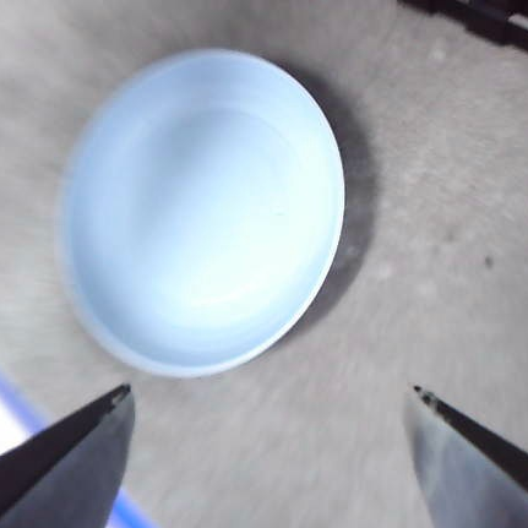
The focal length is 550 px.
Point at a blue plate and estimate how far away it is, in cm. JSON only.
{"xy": [201, 210], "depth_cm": 36.2}
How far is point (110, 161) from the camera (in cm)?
37.6
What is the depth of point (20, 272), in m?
0.418
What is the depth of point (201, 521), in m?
0.346
